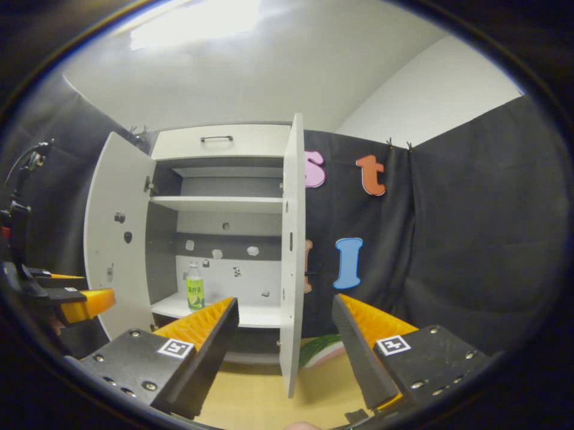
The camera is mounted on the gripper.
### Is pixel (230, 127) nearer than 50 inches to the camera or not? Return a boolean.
true

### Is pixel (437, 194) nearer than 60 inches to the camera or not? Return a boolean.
true

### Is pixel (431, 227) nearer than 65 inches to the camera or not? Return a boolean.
true

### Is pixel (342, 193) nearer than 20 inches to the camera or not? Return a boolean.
false

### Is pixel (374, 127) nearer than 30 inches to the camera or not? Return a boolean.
false

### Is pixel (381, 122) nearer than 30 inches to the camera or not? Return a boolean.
false

